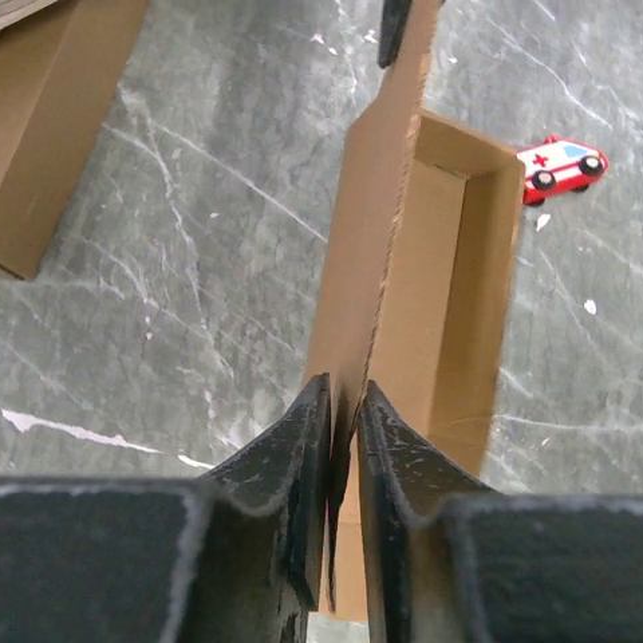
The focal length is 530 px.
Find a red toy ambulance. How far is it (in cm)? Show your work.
Location: (560, 164)
Opposite edges: (551, 135), (568, 190)
Size in pixels = √((568 - 551)² + (190 - 135)²) = 58 px
Real size ≈ 4.4 cm
Distance = focal length · real size / size in pixels = 530 · 4.4 / 58 = 40.2 cm
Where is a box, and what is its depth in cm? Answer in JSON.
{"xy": [16, 106], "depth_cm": 30.3}
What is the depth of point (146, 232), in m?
0.356
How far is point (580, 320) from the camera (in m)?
0.371
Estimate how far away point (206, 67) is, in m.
0.388
